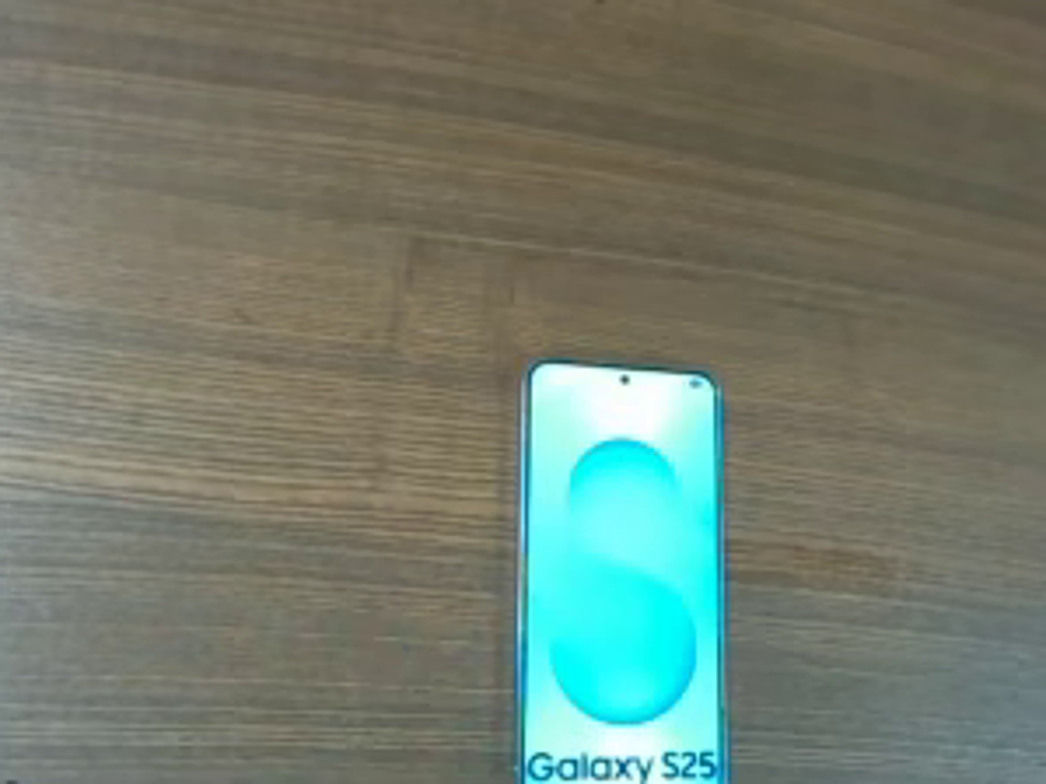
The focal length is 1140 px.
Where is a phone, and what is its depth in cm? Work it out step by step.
Location: (620, 614)
Endpoints: (522, 582), (722, 582)
Span in pixels = 722 - 522 = 200 px
True span ≈ 6.9 cm
Depth = focal length · true span / span in pixels = 1140 · 6.9 / 200 = 39.3 cm
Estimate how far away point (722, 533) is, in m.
0.396
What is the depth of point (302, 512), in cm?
35.7
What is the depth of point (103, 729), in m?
0.330
